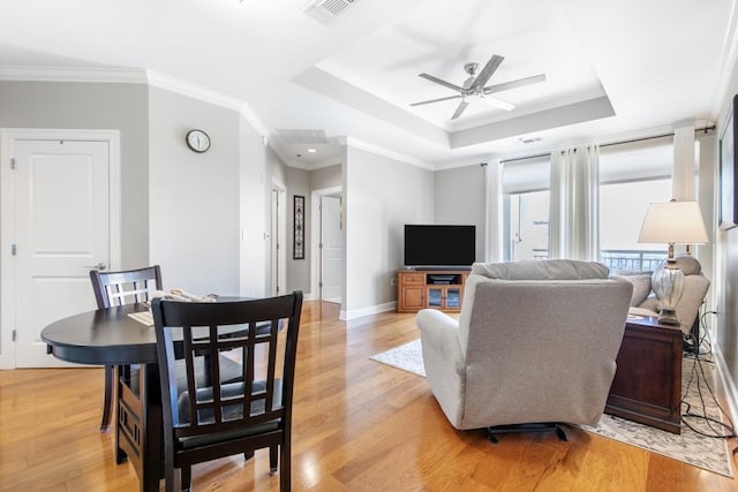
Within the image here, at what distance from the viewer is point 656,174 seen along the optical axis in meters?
4.48

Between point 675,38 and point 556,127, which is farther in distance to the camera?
point 556,127

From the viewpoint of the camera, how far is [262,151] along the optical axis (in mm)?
4402

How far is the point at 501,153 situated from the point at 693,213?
333 centimetres

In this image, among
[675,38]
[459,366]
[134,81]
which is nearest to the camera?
[459,366]

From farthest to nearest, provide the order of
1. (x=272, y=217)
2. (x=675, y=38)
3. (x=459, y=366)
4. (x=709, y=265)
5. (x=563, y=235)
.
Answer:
(x=272, y=217) > (x=563, y=235) > (x=709, y=265) > (x=675, y=38) > (x=459, y=366)

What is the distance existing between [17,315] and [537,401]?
13.3ft

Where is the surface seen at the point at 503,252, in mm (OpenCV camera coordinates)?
(2177, 112, 5543)

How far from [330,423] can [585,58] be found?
382cm

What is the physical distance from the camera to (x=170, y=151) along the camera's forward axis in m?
3.12

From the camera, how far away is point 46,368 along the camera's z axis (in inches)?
116

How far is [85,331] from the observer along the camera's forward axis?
4.71 ft

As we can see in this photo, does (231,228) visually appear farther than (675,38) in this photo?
Yes

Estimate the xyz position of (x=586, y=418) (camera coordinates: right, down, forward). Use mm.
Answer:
(1189, 946, 1870)

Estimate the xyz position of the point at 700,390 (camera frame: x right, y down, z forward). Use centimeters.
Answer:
(248, 108, 256)

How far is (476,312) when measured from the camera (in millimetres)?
1642

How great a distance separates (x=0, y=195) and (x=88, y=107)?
102 cm

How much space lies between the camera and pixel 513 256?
5.59 m

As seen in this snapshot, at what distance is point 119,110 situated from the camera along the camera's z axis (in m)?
2.97

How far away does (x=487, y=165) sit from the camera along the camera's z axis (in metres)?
5.61

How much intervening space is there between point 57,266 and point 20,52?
1.70 metres

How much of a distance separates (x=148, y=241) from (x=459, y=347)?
2.75m

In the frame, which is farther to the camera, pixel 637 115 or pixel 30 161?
pixel 637 115
